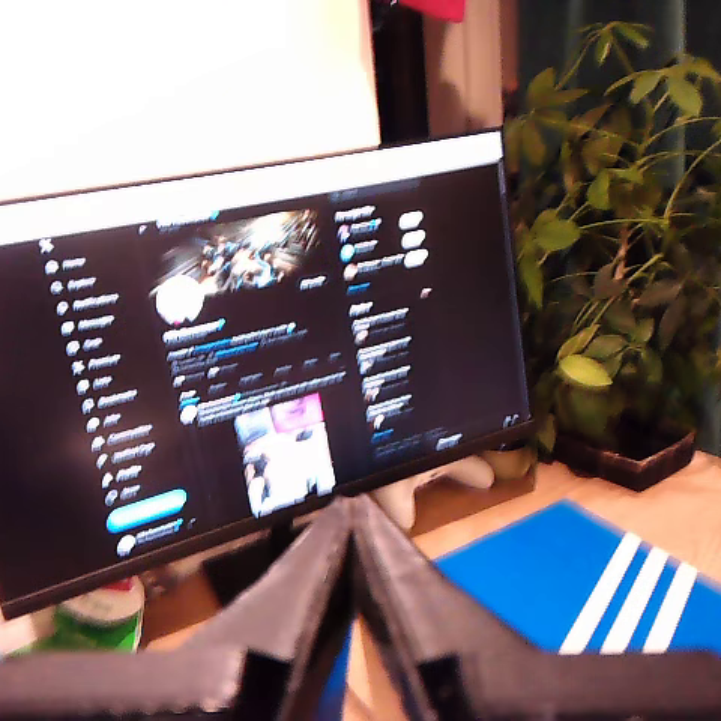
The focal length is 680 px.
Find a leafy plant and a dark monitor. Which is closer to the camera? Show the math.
Leafy plant: at (640, 226), depth ≈ 79.7 cm
Dark monitor: at (170, 364), depth ≈ 58.5 cm
Comparison: 58.5 < 79.7
Closer to the camera: dark monitor
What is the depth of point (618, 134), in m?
0.823
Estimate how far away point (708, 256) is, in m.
0.803
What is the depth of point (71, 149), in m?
0.591
